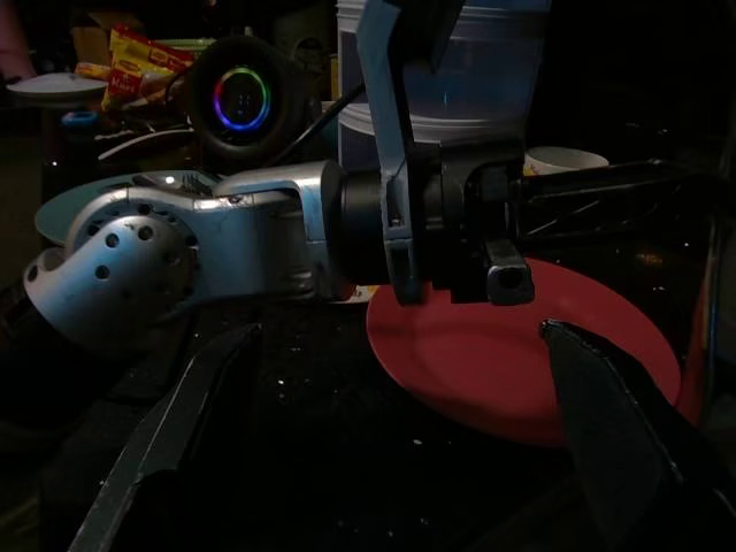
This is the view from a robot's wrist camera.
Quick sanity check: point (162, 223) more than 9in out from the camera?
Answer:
Nope.
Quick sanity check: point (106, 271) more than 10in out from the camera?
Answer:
Nope.
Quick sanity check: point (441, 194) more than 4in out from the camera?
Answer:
Yep.
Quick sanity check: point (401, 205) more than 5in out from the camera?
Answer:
Yep.
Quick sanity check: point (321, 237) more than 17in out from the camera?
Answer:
Nope.
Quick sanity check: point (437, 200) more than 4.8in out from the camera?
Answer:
Yep.
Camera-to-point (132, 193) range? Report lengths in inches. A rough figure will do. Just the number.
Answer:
7
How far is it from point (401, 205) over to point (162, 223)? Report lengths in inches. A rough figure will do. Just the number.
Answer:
3
